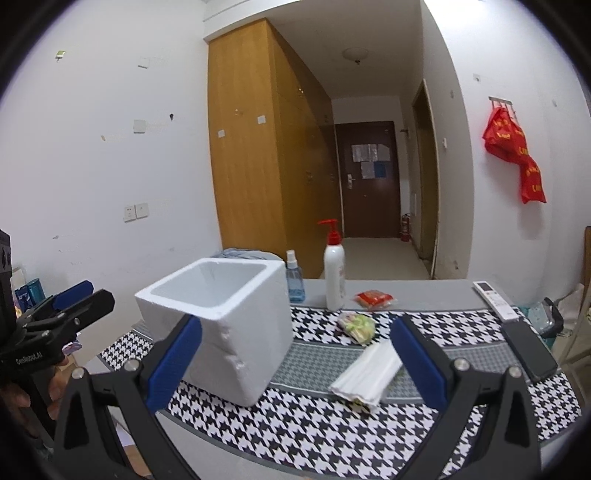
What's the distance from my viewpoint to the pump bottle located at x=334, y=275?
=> 18.5 inches
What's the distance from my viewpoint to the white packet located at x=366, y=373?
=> 10.6 inches
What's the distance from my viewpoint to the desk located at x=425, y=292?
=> 20.1 inches
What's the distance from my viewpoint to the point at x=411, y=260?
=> 106.8 inches
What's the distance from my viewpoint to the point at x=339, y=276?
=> 18.6 inches
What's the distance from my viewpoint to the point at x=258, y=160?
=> 60.1 inches
